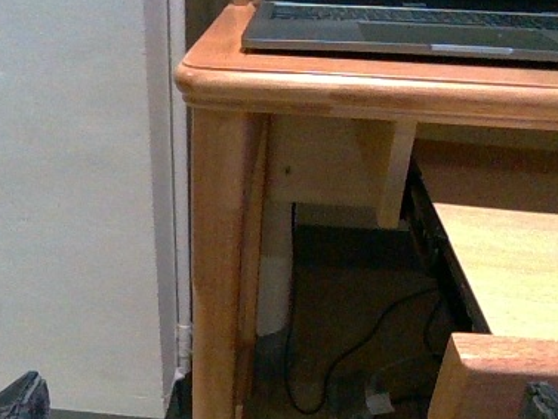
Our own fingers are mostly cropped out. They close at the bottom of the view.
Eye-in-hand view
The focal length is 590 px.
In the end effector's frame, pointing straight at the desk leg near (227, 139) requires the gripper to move down.
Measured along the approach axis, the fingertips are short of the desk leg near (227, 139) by 301 mm.
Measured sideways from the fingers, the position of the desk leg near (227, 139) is 9 mm to the left.
